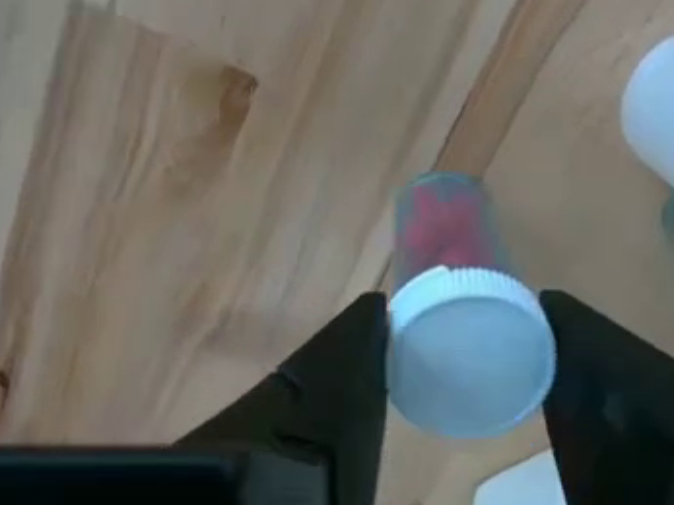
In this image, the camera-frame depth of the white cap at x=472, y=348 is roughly 91 millimeters.
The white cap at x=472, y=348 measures 24 millimeters across.
